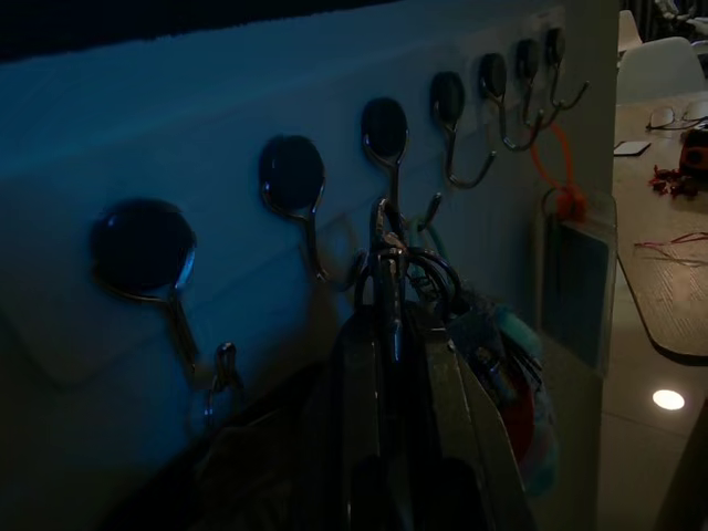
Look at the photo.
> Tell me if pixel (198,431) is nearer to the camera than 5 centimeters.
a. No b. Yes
a
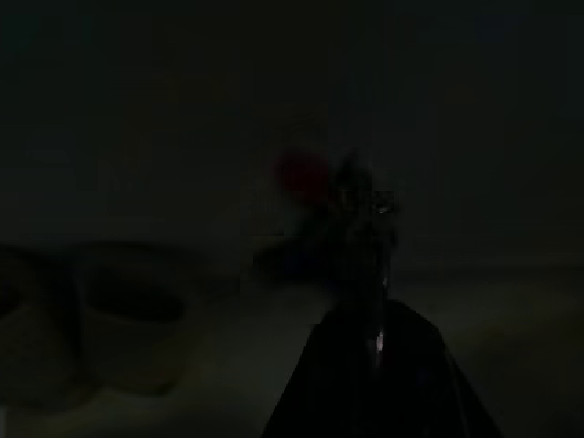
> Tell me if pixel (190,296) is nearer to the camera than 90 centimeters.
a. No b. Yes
b
